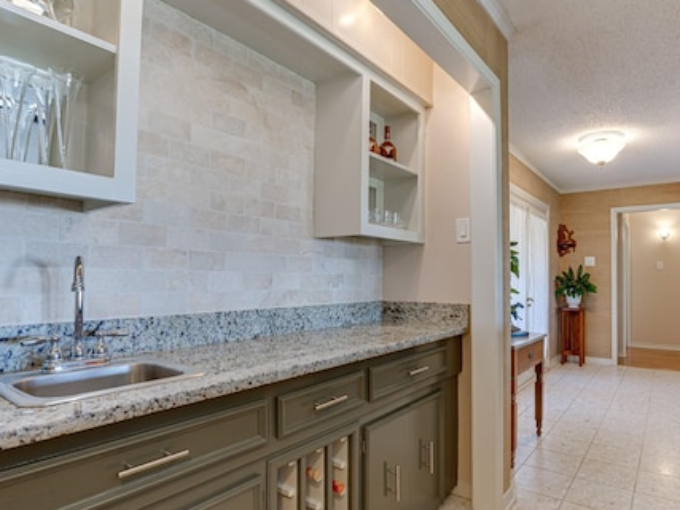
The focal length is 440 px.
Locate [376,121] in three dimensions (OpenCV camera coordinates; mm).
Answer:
(219, -738, 2446)

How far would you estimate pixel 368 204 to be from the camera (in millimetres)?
2175

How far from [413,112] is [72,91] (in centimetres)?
154

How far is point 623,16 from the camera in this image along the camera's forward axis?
203 centimetres

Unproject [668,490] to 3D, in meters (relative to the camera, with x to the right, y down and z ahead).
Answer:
(1.78, 1.28, 2.12)

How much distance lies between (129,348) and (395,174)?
147cm

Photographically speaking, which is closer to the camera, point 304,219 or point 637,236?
point 304,219

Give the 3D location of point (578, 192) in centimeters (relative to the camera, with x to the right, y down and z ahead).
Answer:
(338, -89, 578)

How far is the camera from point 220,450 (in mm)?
1136

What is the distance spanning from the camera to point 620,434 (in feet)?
9.57

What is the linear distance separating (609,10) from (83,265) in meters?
2.46

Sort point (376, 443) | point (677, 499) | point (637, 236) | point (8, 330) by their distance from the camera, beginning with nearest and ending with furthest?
point (8, 330) < point (376, 443) < point (677, 499) < point (637, 236)

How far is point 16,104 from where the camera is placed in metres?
1.25

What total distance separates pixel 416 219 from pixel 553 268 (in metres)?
4.26

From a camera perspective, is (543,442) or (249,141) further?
(543,442)

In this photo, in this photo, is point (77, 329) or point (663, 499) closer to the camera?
point (77, 329)

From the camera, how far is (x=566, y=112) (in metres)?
3.22

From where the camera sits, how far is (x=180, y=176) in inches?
65.2

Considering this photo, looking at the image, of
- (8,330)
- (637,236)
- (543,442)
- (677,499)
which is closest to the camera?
(8,330)

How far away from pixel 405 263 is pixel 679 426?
2.68m

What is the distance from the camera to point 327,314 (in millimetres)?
2131

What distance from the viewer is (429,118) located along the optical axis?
2.36m

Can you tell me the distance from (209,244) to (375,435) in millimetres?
949
